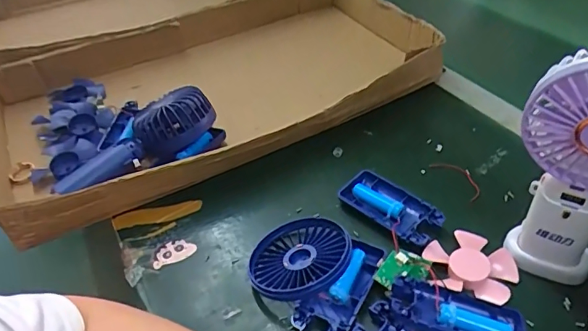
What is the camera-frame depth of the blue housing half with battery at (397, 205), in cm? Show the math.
Edges: (343, 186), (432, 238)
Real span across the view ≈ 9.5 cm
Span in the image = sqrt((432 - 343)^2 + (238 - 186)^2) = 103 px
Focal length ≈ 470 px
Depth = focal length * real span / span in the image = 470 * 9.5 / 103 = 43.3 cm
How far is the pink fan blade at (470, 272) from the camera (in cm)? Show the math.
Edges: (423, 250), (518, 281)
Real span across the view ≈ 8.1 cm
Span in the image = sqrt((518 - 423)^2 + (281 - 250)^2) = 100 px
Depth = focal length * real span / span in the image = 470 * 8.1 / 100 = 38.1 cm
